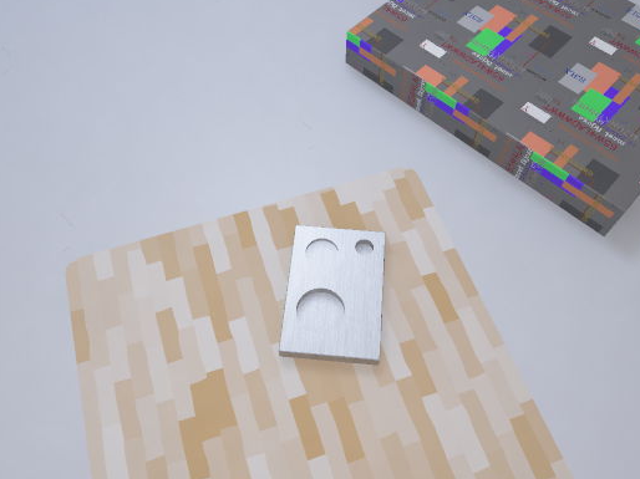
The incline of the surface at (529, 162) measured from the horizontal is 90 deg.
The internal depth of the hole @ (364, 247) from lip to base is 6 millimeters.
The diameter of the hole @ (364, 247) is 12 millimeters.
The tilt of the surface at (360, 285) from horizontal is 0 deg.
